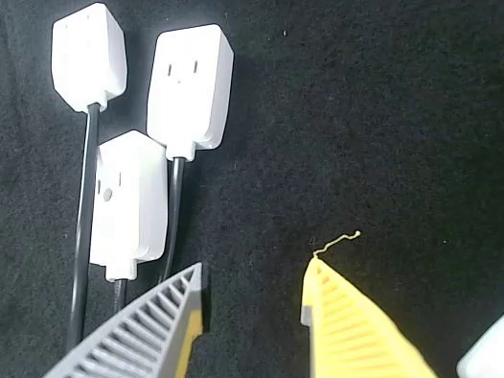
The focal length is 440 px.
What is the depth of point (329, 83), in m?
0.175
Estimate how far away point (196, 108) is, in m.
0.170
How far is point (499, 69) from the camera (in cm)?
15.7
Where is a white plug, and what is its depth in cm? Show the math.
Position in the image: (194, 58)
Opposite edges: (182, 157), (196, 27)
Apparent size = √((196 − 182)² + (157 − 27)²) = 131 px
Physical size ≈ 5.4 cm
Depth = focal length × physical size / apparent size = 440 × 5.4 / 131 = 18.1 cm
